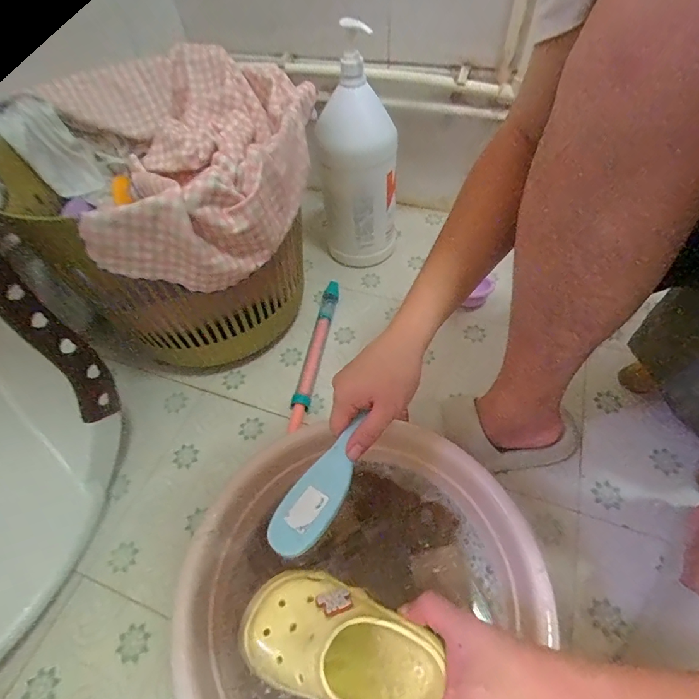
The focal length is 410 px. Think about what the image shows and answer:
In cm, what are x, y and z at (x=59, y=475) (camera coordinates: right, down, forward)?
(-37.6, 16.3, 52.9)

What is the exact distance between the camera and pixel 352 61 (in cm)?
59.0

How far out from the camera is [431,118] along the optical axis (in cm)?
76.6

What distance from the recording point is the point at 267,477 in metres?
0.48

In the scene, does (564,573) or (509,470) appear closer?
(564,573)

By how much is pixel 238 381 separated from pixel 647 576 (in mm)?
632

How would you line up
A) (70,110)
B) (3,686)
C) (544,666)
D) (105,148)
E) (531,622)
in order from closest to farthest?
(544,666), (531,622), (3,686), (70,110), (105,148)

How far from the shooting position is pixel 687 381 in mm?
503

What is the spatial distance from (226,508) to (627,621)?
47.8 cm

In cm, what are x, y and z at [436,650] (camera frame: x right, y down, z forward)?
(6.3, 22.0, 29.8)

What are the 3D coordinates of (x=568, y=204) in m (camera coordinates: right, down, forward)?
(0.154, -0.102, 0.287)

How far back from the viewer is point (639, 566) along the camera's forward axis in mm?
507

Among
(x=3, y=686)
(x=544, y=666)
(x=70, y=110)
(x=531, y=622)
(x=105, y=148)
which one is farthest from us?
(x=105, y=148)

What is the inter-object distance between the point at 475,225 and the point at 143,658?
0.62 meters

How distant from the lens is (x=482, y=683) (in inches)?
10.44

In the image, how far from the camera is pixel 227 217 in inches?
17.94

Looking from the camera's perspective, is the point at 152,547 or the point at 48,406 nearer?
the point at 48,406

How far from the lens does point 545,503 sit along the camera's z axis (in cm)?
55.7

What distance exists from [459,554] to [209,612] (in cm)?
27.0

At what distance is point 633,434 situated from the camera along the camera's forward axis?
603 millimetres

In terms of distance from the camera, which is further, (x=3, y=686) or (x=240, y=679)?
(x=3, y=686)

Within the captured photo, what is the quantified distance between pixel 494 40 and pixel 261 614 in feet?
2.75

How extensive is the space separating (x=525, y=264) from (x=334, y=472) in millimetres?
259
